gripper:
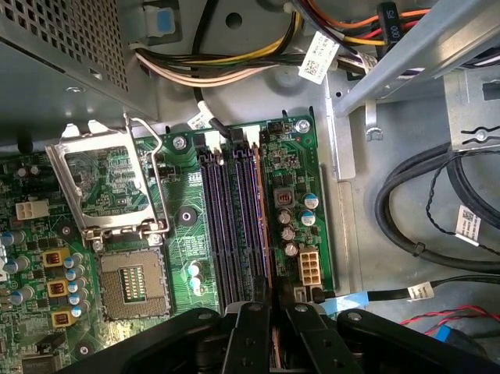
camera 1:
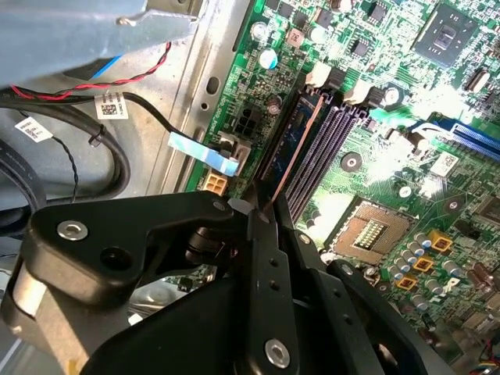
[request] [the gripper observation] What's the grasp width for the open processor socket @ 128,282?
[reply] approx. 4.1 centimeters
